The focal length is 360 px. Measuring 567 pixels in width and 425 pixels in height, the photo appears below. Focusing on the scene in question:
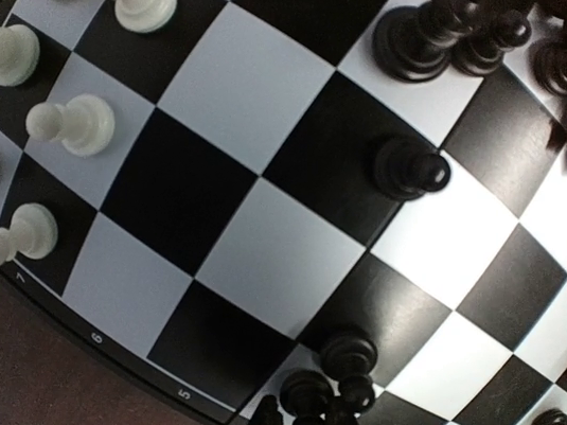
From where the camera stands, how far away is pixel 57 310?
9.3 cm

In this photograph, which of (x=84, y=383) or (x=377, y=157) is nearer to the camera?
(x=377, y=157)

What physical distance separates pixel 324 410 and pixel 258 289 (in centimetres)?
3.6

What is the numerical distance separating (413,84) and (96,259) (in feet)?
0.311

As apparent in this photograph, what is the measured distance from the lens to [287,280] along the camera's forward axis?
8.9cm

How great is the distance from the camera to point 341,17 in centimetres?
7.7

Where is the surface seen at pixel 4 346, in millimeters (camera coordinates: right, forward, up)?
(-121, 114, -55)

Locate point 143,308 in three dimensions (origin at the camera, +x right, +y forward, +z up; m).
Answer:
(-0.039, 0.092, -0.026)

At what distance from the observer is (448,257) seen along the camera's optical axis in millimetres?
87

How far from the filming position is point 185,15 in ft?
0.255

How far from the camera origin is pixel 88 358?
11.3 centimetres

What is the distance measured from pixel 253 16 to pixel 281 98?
0.022 m

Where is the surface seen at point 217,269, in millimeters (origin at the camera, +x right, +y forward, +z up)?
(-17, 89, -14)

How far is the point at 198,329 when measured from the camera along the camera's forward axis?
0.092 m

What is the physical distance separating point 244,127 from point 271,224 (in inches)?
0.95

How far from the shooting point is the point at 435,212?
85 mm

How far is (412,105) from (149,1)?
0.068 metres

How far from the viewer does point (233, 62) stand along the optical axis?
3.14 inches

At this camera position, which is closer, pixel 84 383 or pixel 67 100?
pixel 67 100

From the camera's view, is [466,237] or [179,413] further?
[179,413]
